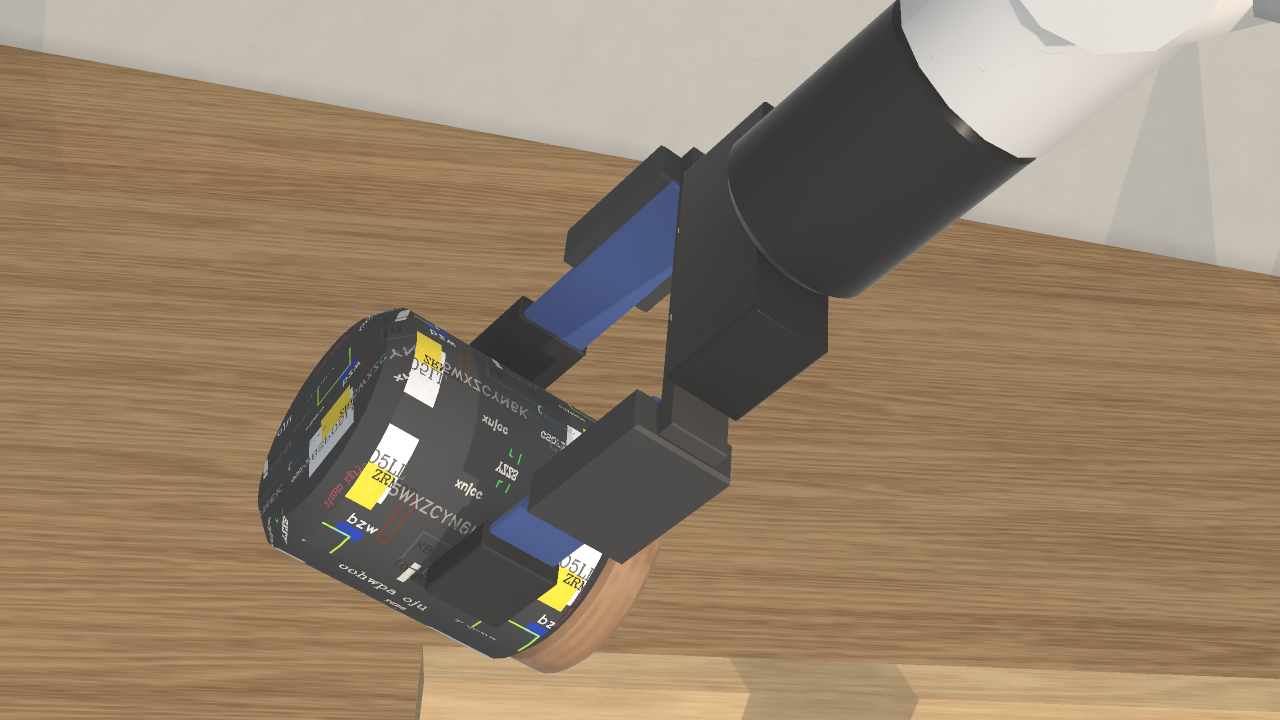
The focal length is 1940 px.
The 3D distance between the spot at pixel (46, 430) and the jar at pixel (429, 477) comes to 7.5 ft.
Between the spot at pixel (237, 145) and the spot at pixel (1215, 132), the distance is 5.9 ft.
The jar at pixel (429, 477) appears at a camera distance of 1.8 ft.
